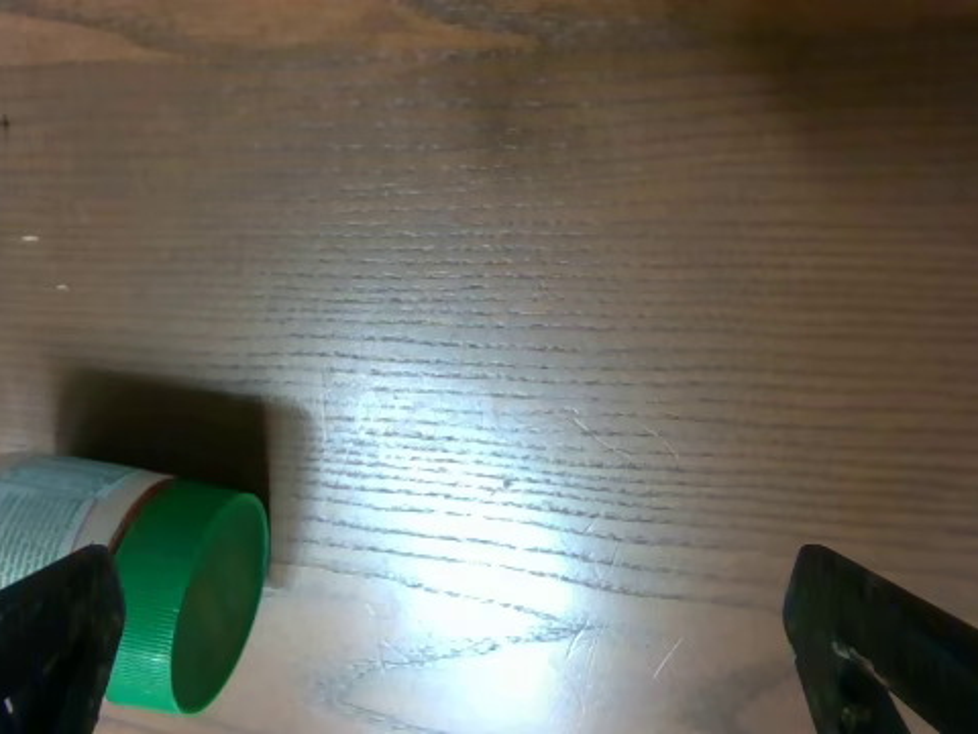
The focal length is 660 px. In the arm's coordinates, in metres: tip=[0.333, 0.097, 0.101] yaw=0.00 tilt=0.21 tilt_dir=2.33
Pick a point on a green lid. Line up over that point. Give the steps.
Green lid: at (194, 547)
Spot straight below the gripper: (500, 378)
Offset right in the picture: about -0.080 m
Offset up in the picture: about -0.040 m
Picture right, in the arm's axes = (cos(yaw), sin(yaw)) = (cos(0.00), sin(0.00)) = (1.000, 0.000)
Picture up, in the arm's axes = (-sin(yaw), cos(yaw)) = (0.000, 1.000)
Move = offset right * picture right + offset up * picture up = -0.080 * (1.000, 0.000) + (-0.040) * (0.000, 1.000) = (-0.080, -0.040) m
Target = tip + move = (0.333, 0.097) + (-0.080, -0.040) = (0.253, 0.057) m
Distance to move = sqrt((-0.080)^2 + (-0.040)^2) = 0.089 m
Lined up before moving (within 0.02 m)? 0.089 >= 0.02, so no
